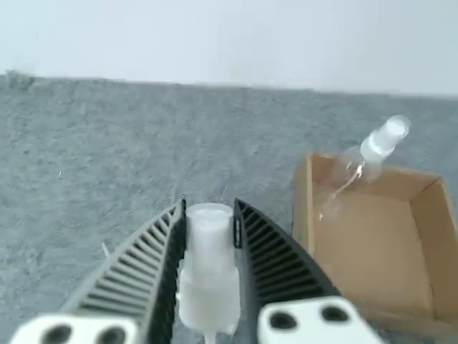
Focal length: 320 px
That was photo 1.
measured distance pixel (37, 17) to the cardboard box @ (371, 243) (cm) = 56
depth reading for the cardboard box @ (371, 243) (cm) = 41
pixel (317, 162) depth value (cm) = 41
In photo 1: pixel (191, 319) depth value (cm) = 14
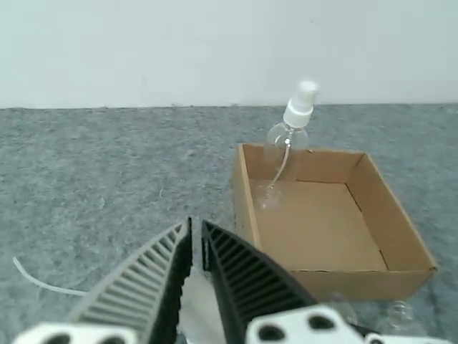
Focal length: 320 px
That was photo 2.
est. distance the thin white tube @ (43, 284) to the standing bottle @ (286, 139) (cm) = 28
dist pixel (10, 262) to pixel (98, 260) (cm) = 8
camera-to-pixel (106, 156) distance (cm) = 44
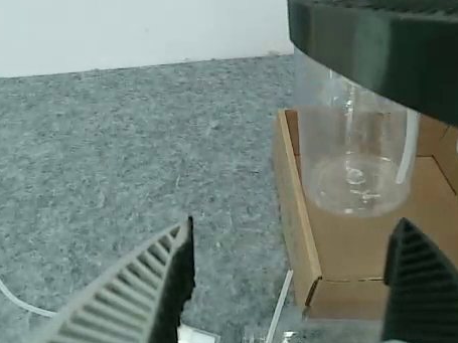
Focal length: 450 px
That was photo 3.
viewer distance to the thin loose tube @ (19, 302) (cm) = 32
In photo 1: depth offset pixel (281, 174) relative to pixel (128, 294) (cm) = 37
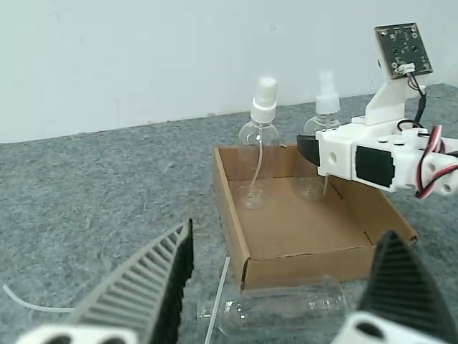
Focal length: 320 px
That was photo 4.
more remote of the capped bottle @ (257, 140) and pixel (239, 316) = capped bottle @ (257, 140)
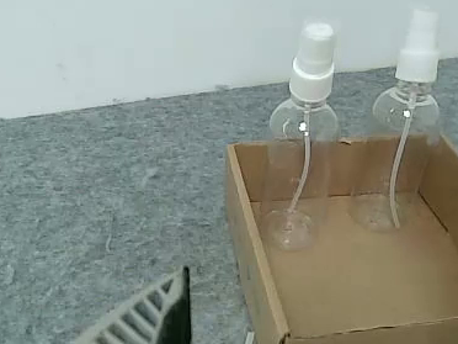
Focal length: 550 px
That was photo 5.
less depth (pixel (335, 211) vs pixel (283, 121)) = pixel (283, 121)
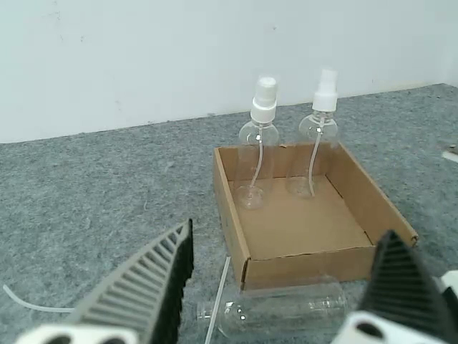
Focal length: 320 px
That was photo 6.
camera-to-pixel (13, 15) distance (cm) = 41
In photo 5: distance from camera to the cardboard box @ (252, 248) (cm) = 32
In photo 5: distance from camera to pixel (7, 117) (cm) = 54
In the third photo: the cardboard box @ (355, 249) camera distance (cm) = 36
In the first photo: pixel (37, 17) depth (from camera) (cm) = 46
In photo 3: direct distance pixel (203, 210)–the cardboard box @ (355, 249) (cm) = 13
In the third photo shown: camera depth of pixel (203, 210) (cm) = 38
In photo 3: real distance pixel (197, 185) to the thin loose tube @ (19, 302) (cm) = 16
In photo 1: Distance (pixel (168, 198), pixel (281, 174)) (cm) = 16
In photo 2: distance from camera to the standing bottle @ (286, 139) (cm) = 36
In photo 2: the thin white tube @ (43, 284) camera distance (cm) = 30
